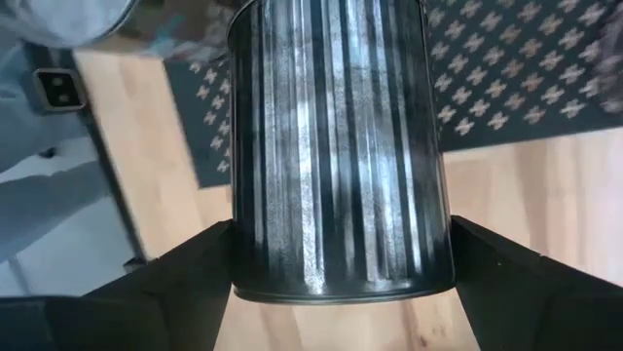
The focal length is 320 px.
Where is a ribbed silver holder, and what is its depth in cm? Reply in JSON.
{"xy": [336, 146], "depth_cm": 8.4}
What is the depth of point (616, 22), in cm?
13.6
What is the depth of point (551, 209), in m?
0.29
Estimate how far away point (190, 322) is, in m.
0.07
